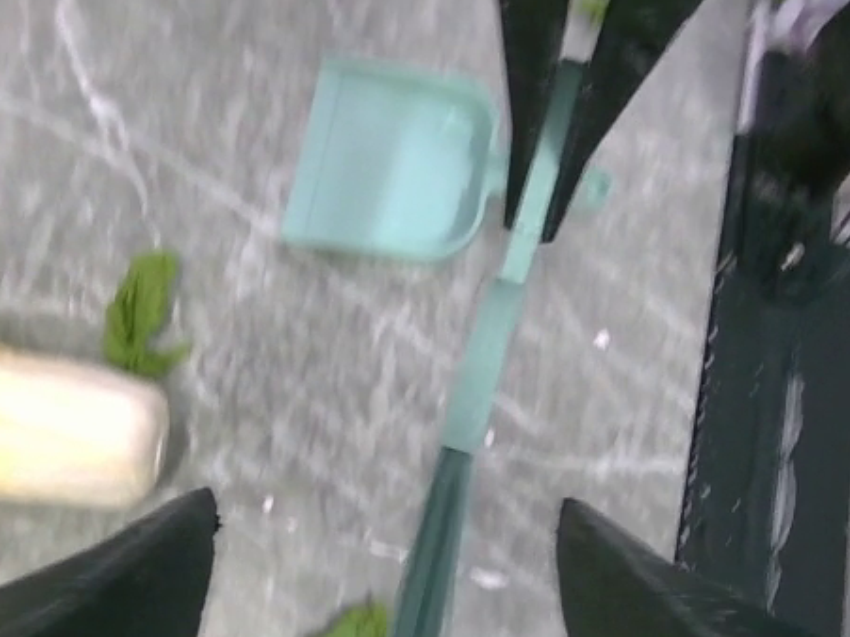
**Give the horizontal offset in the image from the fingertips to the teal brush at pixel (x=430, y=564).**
right by 1.0 cm

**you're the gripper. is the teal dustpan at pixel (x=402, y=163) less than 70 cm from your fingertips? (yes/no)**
yes

